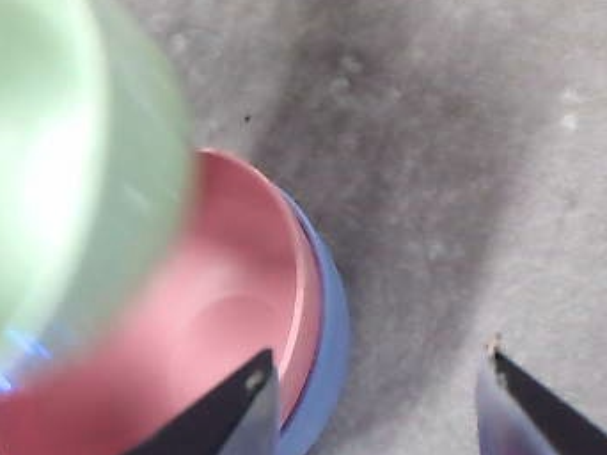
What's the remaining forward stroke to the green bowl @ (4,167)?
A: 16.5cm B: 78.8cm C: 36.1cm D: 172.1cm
A
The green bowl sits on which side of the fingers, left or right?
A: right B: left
B
